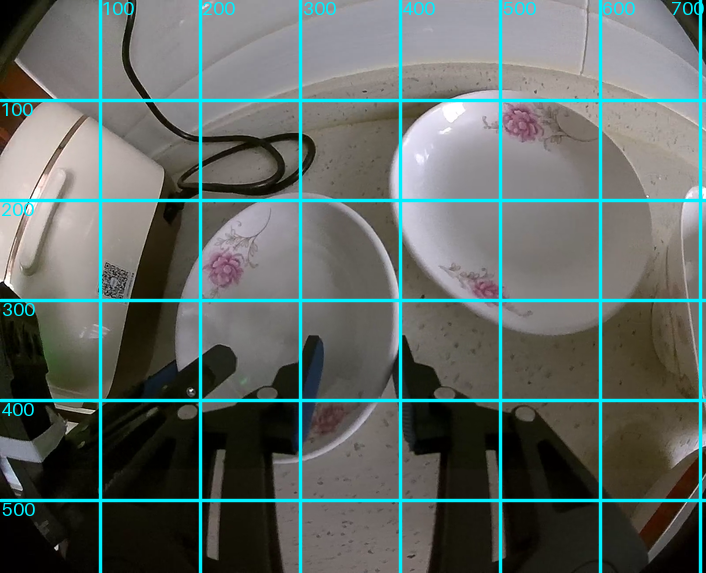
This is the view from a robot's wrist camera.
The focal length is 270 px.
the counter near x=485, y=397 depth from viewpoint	9.4 cm
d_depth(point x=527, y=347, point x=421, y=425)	2.8 cm
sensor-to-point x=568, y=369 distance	8.4 cm
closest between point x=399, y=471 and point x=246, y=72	point x=399, y=471
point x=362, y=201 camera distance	15.2 cm
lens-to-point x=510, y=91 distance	11.0 cm
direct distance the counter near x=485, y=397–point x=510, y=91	16.2 cm
